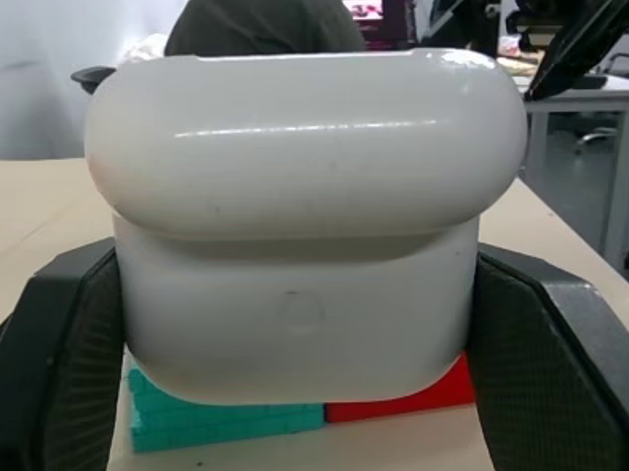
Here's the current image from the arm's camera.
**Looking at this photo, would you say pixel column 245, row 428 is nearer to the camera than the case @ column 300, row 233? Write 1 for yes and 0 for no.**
0

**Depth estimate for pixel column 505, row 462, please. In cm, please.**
Roughly 8.4 cm

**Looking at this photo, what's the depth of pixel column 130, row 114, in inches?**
Roughly 2.9 in

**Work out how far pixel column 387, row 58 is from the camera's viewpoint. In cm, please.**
Roughly 8.1 cm

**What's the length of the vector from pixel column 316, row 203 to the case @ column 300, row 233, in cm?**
Roughly 0.5 cm

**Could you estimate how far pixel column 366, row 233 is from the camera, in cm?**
Roughly 7.8 cm

